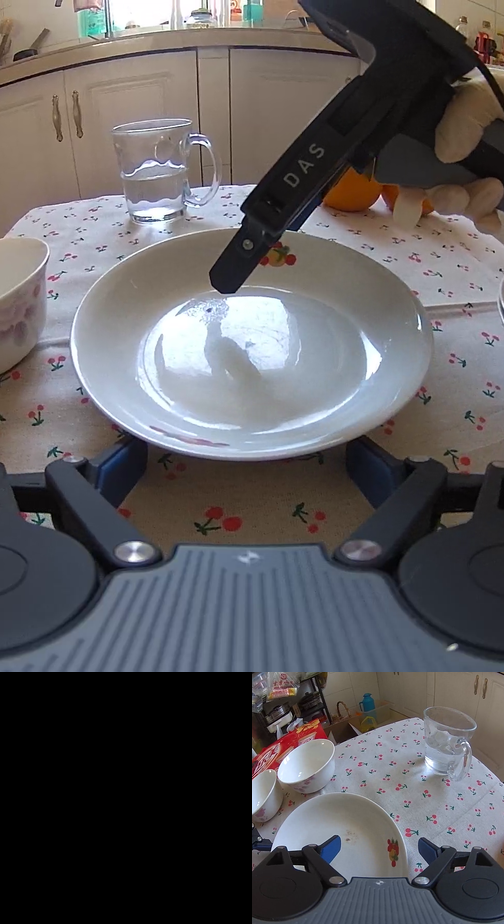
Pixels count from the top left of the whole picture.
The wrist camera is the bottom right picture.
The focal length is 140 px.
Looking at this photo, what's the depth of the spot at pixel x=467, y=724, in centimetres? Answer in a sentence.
The camera sees the spot at pixel x=467, y=724 at a depth of 16.5 cm.
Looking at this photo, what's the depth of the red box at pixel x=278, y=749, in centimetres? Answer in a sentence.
The camera sees the red box at pixel x=278, y=749 at a depth of 44.1 cm.
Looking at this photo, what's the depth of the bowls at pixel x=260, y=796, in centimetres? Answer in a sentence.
The camera sees the bowls at pixel x=260, y=796 at a depth of 24.0 cm.
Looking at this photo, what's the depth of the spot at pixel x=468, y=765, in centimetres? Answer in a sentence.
The camera sees the spot at pixel x=468, y=765 at a depth of 15.7 cm.
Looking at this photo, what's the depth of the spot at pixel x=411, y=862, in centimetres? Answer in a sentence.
The camera sees the spot at pixel x=411, y=862 at a depth of 16.0 cm.
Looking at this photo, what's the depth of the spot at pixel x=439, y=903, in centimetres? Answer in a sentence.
The camera sees the spot at pixel x=439, y=903 at a depth of 4.0 cm.
